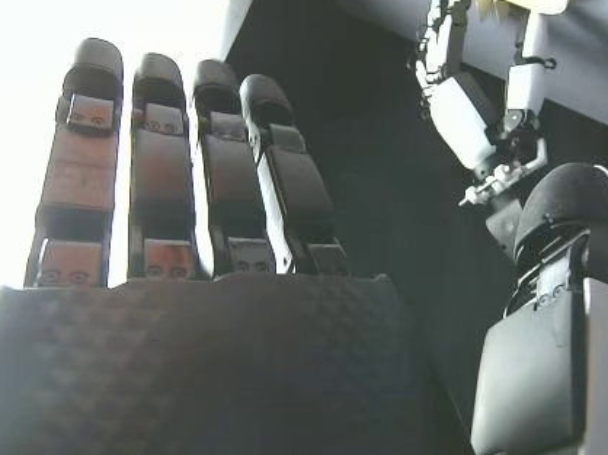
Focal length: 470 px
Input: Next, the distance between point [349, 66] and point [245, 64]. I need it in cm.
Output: 17.8
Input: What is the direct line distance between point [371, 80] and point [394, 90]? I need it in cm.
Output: 4.1
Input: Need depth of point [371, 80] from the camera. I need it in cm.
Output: 75.3
